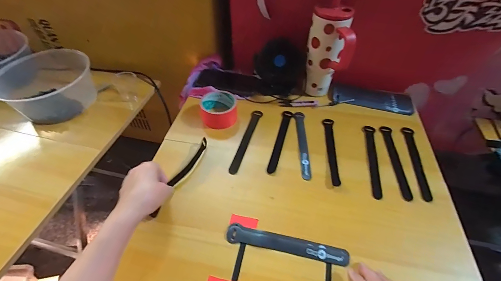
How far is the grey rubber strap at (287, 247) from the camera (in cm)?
41.1
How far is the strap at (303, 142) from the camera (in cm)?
56.2
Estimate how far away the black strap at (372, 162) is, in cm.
53.3
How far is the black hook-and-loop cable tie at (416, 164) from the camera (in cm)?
53.1
